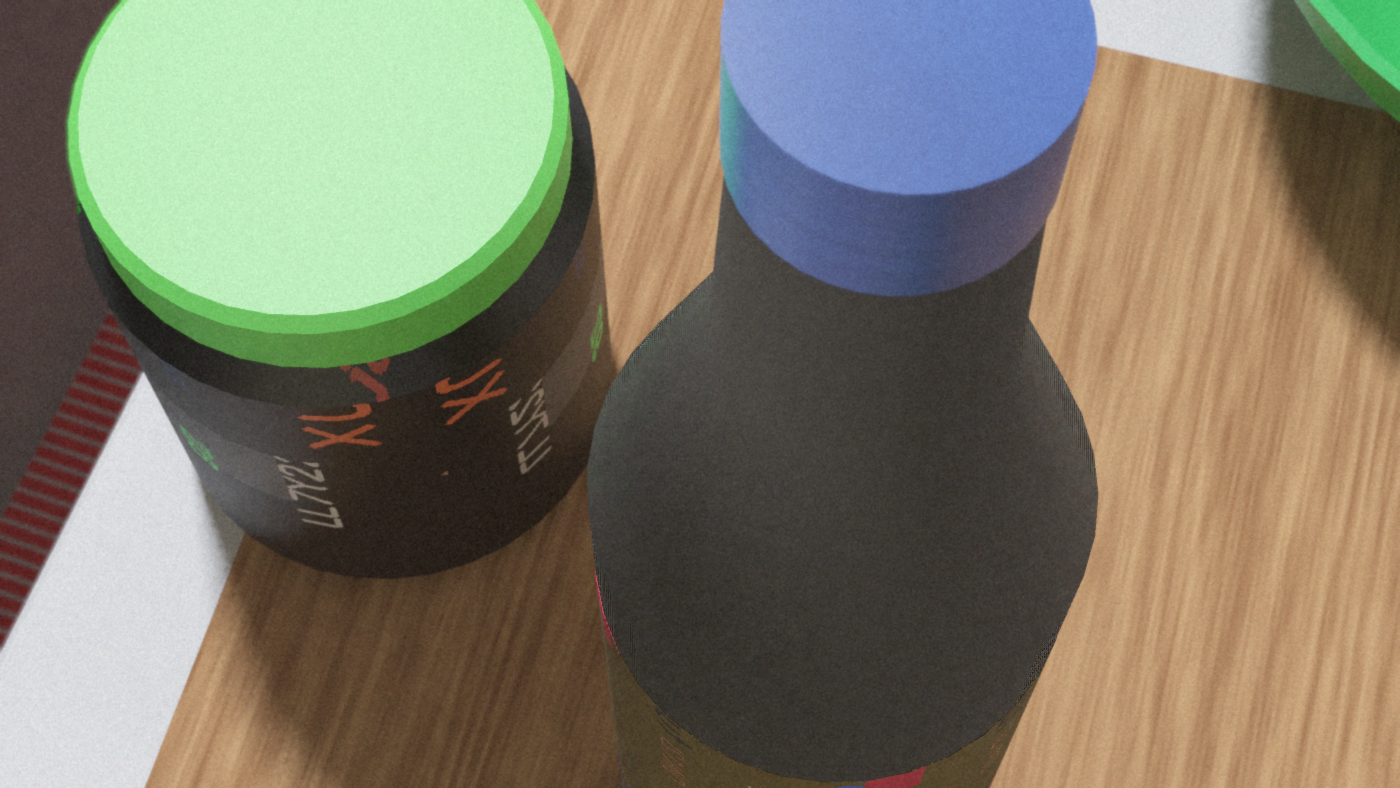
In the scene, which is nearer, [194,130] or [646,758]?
[646,758]

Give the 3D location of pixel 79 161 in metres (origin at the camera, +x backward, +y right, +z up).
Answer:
(-0.326, -0.090, 0.034)

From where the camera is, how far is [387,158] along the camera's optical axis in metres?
0.326

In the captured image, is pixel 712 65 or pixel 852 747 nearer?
pixel 852 747

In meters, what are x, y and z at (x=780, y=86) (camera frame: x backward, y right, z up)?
(-0.176, 0.006, 0.024)

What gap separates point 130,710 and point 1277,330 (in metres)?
0.223

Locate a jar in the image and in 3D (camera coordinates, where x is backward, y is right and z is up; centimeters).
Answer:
(352, 264), at (-31.8, -4.9, 1.8)

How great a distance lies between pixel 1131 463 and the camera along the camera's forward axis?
0.413 m

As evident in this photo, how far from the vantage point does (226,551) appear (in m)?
0.407

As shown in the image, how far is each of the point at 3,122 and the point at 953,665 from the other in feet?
2.569

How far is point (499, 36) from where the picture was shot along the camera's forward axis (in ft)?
1.097

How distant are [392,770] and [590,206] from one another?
0.110m

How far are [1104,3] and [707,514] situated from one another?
25.4cm

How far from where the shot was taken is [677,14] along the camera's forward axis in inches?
17.92

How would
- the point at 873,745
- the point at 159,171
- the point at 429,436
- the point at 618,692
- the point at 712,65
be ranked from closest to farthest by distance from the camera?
the point at 873,745 < the point at 618,692 < the point at 159,171 < the point at 429,436 < the point at 712,65

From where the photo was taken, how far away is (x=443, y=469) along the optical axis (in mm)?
360

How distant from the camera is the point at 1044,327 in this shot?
16.74 inches

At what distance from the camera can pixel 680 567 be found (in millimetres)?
243
